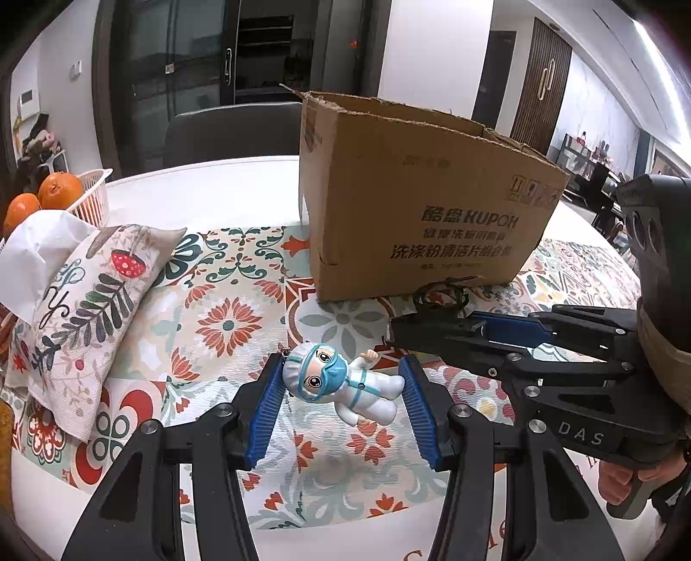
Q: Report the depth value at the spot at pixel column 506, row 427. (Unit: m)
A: Around 0.068 meters.
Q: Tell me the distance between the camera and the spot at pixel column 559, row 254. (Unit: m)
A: Around 0.359 meters.
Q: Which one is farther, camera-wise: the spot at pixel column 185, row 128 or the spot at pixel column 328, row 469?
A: the spot at pixel column 185, row 128
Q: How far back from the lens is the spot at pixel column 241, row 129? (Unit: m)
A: It's roughly 0.497 meters from the lens.
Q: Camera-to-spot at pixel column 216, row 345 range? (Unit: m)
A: 0.182 meters.
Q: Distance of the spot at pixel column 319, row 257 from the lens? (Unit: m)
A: 0.187 meters from the camera.
